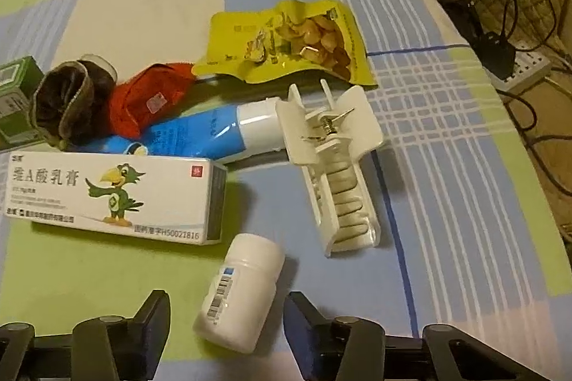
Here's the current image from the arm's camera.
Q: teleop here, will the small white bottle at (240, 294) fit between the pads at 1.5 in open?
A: yes
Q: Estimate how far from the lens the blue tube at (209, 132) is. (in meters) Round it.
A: 0.22 m
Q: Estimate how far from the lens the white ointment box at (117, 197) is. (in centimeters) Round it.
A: 20 cm
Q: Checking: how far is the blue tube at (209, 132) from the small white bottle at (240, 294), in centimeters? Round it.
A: 9 cm
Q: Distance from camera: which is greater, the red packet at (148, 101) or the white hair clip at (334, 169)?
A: the red packet
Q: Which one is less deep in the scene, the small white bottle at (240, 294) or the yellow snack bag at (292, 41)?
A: the small white bottle
